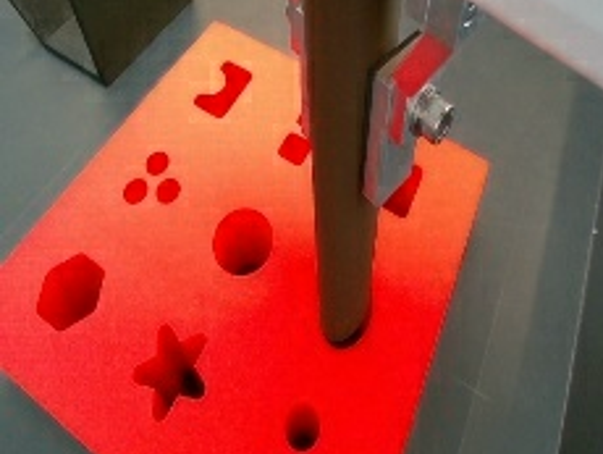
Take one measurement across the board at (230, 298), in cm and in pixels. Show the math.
Actual size ≈ 22.6 cm
Edges: (54, 208), (418, 395)
Size in the image = √((418 - 54)² + (395 - 208)²) = 409 px
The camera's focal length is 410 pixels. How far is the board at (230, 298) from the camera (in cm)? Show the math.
Distance from the camera = focal length · actual size / size in the image = 410 · 22.6 / 409 = 22.7 cm
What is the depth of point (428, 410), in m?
0.253
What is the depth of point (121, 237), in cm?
24.0
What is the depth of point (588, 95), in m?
0.382
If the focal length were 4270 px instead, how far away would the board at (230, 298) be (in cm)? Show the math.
Distance from the camera = focal length · actual size / size in the image = 4270 · 22.6 / 409 = 235.9 cm
